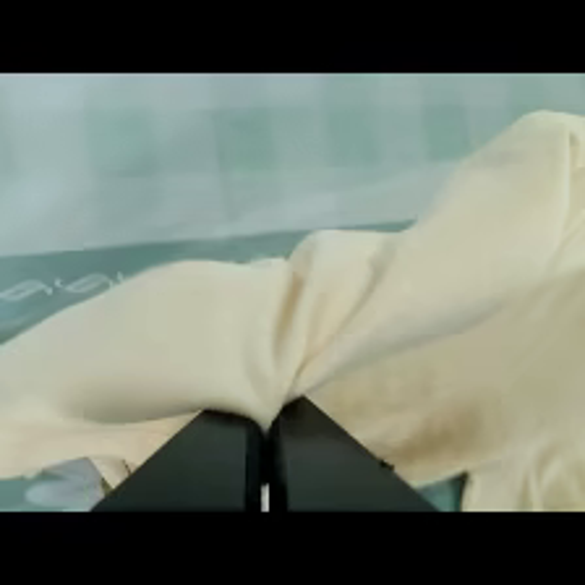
how far away is the surface at (124, 241) from the surface at (16, 275)
A: 6.4 centimeters
B: 2.2 centimeters
C: 3.1 centimeters
D: 4.4 centimeters
A: 6.4 centimeters
Could you work out the distance between the surface at (330, 176) and the surface at (131, 97)?
A: 14.0 centimeters
B: 27.7 centimeters
A: 14.0 centimeters
Which is closer to where the photo was taken from, the surface at (432, 144) or the surface at (129, 131)?
A: the surface at (432, 144)
B: the surface at (129, 131)
B: the surface at (129, 131)
distance from the surface at (129, 131) to the surface at (110, 105)?
1.9 centimeters.
